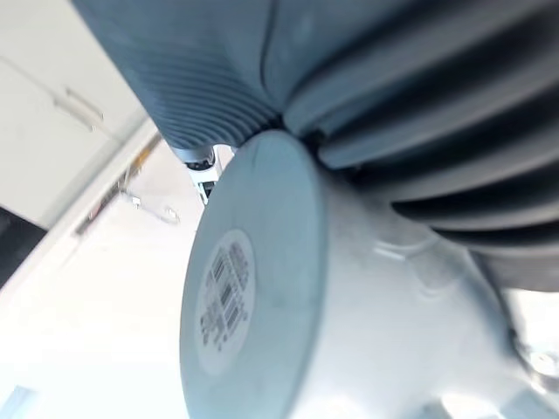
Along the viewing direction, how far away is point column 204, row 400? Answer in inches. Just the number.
2.9

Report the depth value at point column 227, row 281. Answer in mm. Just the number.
77

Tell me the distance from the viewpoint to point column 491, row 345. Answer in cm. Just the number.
7.3

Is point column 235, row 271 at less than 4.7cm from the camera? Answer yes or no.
No

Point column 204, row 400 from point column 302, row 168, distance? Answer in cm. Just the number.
7.0

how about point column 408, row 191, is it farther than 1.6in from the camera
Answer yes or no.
Yes

